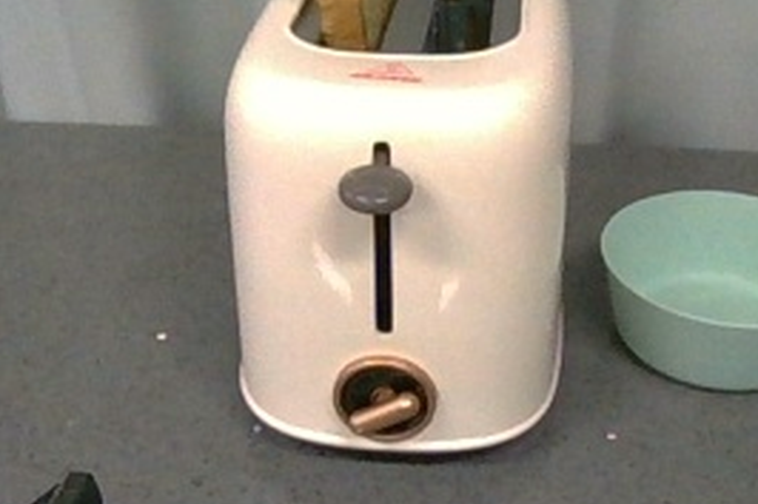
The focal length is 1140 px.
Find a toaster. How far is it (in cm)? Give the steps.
Pixel: (397, 169)
Endpoints: (229, 190), (565, 190)
Apparent size = 565 - 229 = 336 px
Real size: about 12.3 cm
Depth = focal length * real size / apparent size = 1140 * 12.3 / 336 = 41.7 cm
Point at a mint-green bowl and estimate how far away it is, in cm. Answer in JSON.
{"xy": [730, 289], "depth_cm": 57.6}
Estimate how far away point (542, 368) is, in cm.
46.1
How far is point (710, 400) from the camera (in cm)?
51.0
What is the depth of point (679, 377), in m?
0.51
